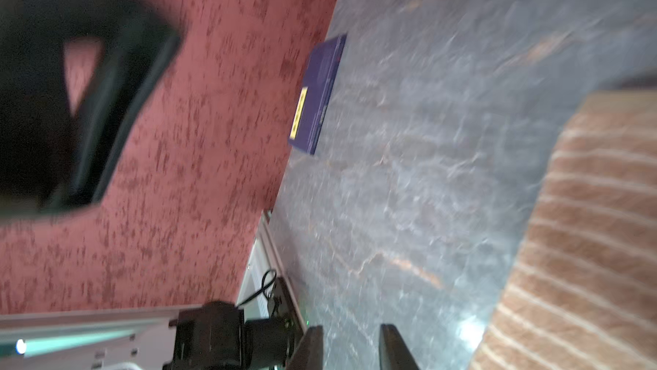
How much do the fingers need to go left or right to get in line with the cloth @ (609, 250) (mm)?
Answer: It comes to 115 mm to the right.
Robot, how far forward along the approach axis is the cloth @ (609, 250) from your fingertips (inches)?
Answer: I'd say 1.1 in.
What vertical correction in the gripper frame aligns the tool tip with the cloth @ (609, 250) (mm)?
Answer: Go 20 mm up.
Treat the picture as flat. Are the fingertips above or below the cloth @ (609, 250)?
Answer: The fingertips appear below the cloth @ (609, 250) in the picture.
